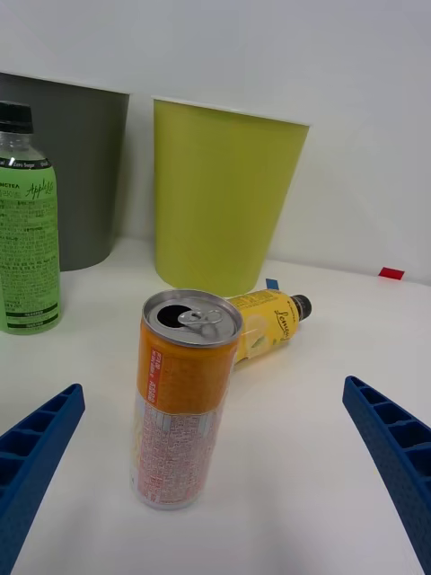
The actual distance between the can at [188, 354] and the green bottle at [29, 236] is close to 22 centimetres.
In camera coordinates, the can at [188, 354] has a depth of 16 centimetres.
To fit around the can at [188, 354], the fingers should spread 5 centimetres.
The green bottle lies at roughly 30 centimetres from the camera.
